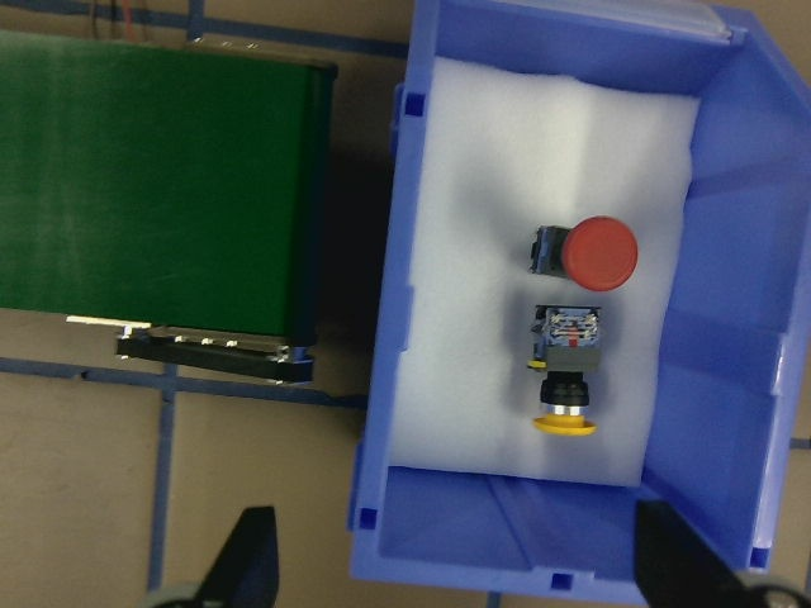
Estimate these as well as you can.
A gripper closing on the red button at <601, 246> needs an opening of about 0.04 meters.
